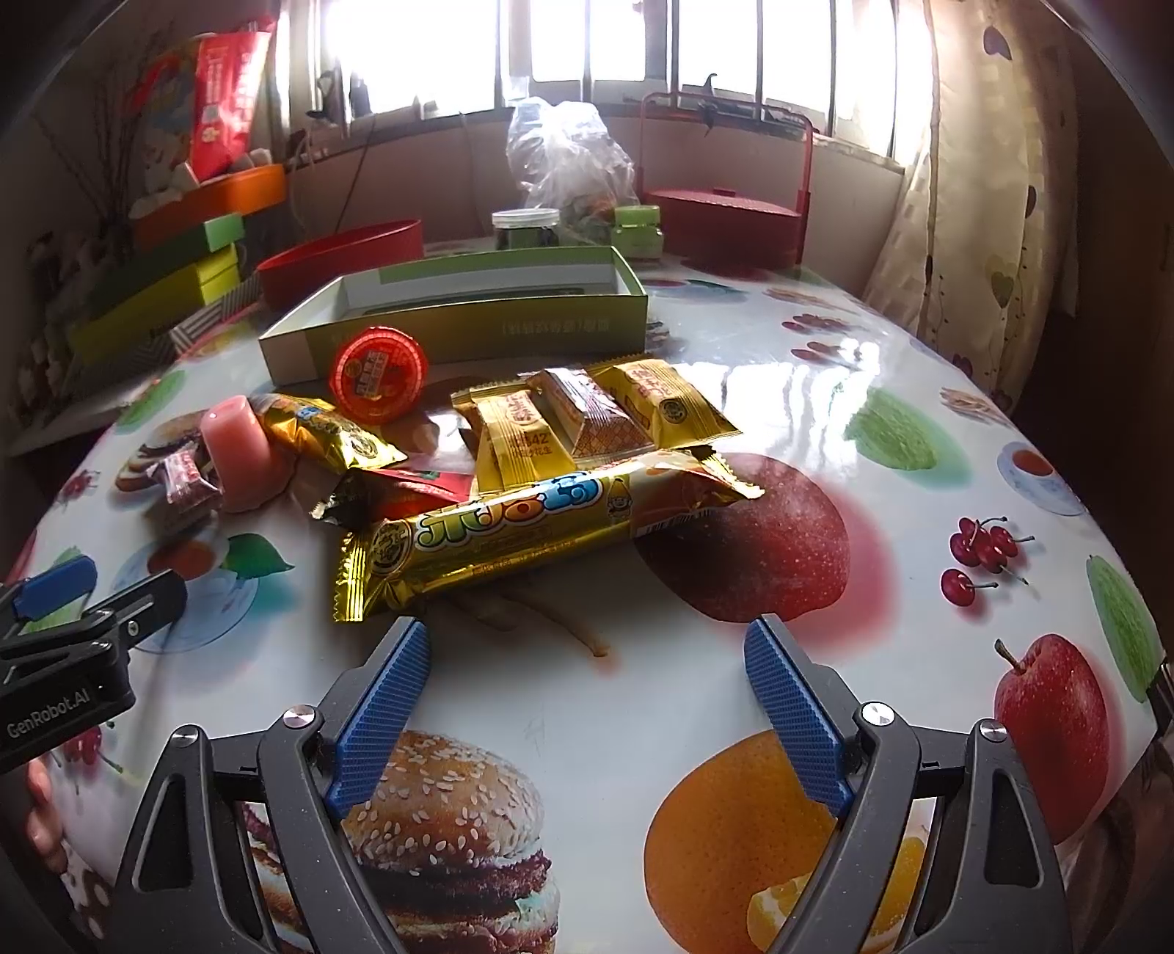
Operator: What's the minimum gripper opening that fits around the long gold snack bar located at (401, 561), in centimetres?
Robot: 2.2 cm.
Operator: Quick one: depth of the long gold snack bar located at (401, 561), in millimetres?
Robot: 119 mm.
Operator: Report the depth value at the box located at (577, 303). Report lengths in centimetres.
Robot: 23.2 cm.
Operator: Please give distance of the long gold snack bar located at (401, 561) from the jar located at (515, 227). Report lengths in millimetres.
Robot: 397 mm.
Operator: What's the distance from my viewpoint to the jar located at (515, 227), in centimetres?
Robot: 39.0 cm.
